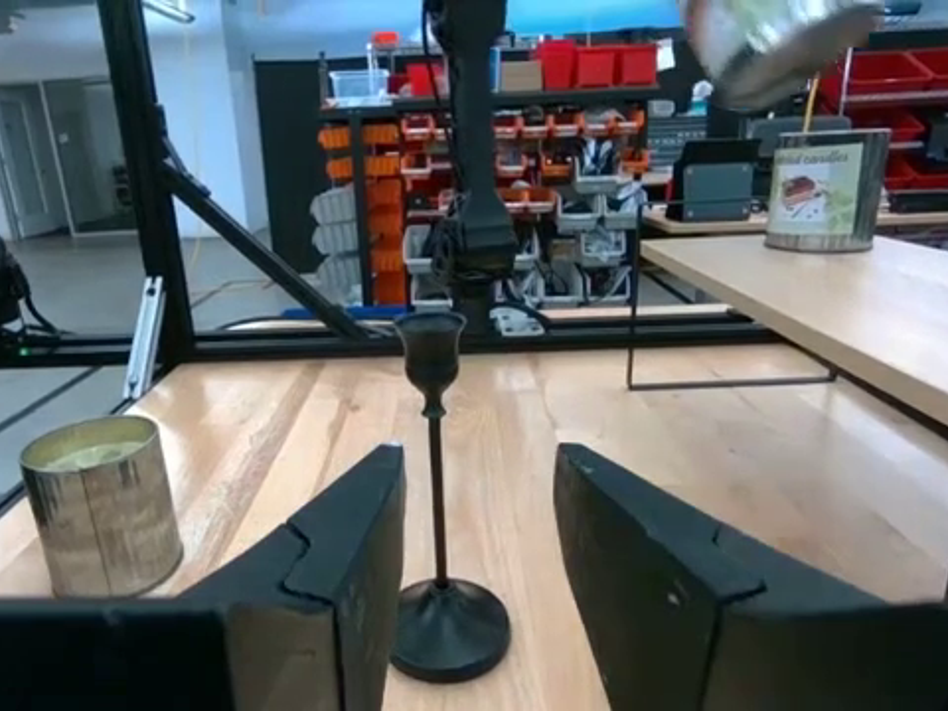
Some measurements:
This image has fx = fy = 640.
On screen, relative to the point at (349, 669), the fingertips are higher.
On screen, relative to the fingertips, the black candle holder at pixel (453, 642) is lower.
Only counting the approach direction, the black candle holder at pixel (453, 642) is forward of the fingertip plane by 14.7 cm.
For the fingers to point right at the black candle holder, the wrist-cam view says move down.
